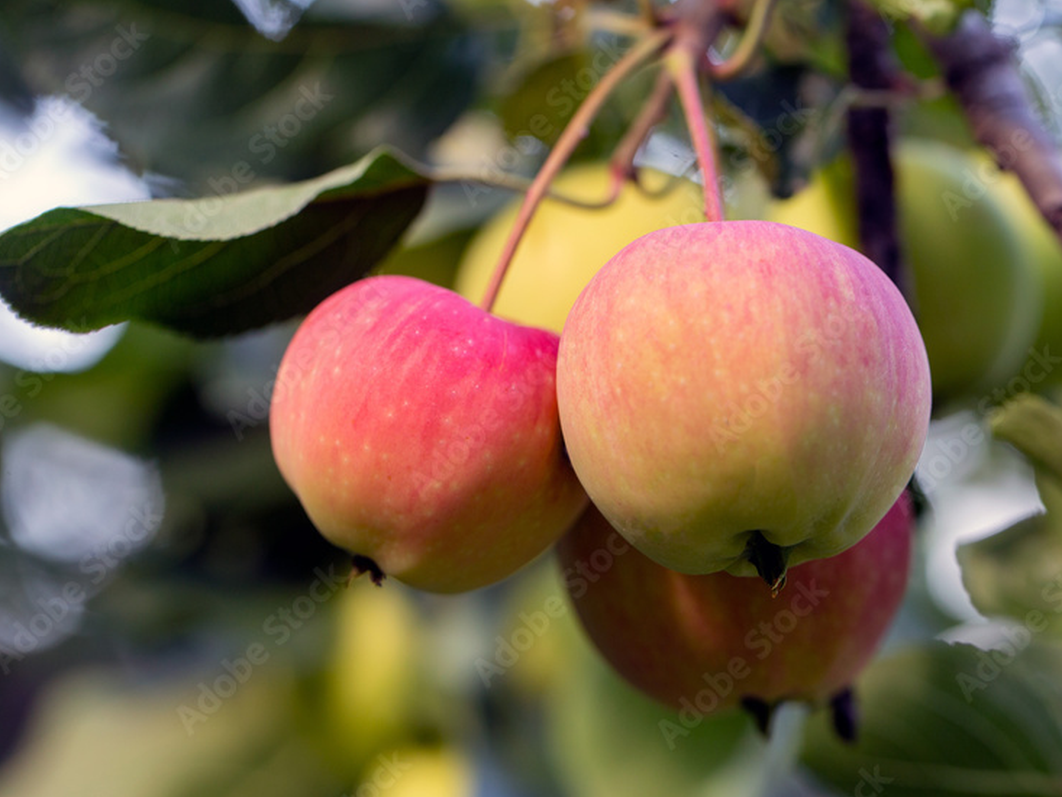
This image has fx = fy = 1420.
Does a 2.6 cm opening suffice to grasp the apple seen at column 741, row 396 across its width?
no

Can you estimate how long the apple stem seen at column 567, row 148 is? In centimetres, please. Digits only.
4.4

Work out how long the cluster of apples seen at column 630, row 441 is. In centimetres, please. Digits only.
7.2

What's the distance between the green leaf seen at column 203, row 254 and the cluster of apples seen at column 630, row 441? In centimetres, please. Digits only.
6.7

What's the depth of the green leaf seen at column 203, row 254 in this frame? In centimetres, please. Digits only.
18.1

